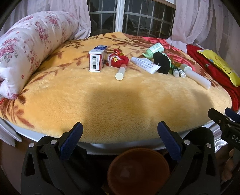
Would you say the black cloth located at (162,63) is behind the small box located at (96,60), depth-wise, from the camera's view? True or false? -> True
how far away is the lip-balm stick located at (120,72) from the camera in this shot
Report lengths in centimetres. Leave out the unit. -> 19.8
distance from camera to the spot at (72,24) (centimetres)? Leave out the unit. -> 38.4
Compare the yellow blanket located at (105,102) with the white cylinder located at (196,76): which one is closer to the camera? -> yellow blanket
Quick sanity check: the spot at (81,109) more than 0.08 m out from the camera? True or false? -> True
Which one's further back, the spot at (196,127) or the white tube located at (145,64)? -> white tube located at (145,64)
